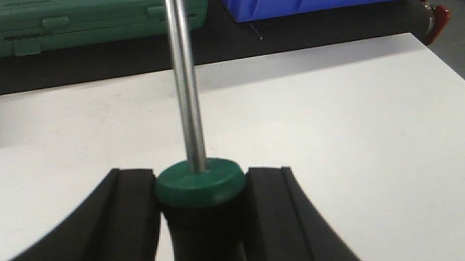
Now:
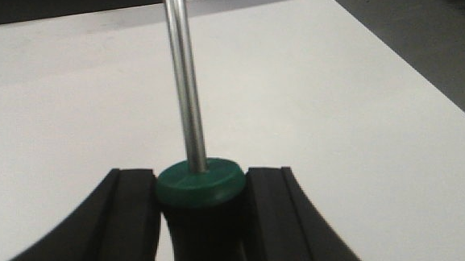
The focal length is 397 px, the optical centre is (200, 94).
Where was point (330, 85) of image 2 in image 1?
[455, 174]
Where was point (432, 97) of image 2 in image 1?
out of view
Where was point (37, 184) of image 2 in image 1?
out of view
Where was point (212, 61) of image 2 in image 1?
[312, 137]
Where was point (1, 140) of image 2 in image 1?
hidden
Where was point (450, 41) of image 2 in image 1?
out of view
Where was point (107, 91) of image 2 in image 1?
hidden
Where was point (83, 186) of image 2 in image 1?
out of view
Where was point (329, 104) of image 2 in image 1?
[458, 201]
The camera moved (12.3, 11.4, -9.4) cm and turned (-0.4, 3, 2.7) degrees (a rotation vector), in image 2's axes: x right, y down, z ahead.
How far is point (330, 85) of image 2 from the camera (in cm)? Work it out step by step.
Same point in image 1: (455, 174)
Lens distortion: small
Corrected for the turn = (455, 174) rotated by (0.4, -3, -2.7) degrees = (430, 157)
Shift in x = 430 - 330 = 100 px
Pixels from centre = 430 - 200 = 230 px
Depth = (focal length * move right - pixels from centre * move ahead) / shift = (397 * 12.3 - 230 * (-9.4)) / 100 = (4883.1 - (-2162)) / 100 = 7045.1 / 100 = 70.5 cm
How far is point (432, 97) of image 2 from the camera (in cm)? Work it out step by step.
Same point in image 1: out of view, so can't triangulate
Depth by eye: about 72.7 cm
